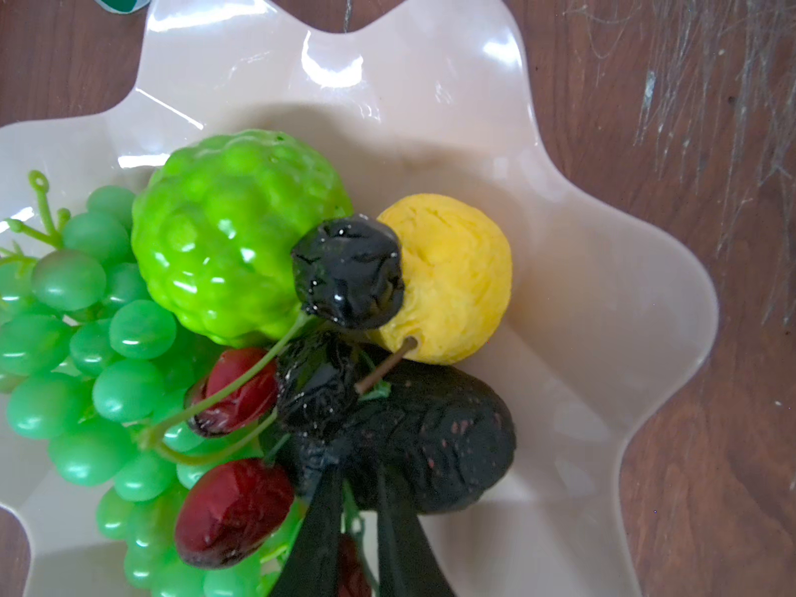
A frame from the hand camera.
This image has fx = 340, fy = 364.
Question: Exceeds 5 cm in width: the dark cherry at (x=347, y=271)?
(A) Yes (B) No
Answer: B

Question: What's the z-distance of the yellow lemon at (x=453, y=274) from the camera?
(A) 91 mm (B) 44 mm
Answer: A

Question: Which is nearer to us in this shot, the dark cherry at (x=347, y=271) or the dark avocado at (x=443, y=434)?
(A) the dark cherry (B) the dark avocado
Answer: A

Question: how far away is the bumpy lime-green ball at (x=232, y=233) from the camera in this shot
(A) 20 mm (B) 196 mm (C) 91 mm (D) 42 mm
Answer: C

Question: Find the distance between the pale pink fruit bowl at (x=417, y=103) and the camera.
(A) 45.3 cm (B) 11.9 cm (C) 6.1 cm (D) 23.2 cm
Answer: B

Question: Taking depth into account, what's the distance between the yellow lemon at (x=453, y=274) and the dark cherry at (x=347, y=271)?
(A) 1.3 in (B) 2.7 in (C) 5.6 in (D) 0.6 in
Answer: A

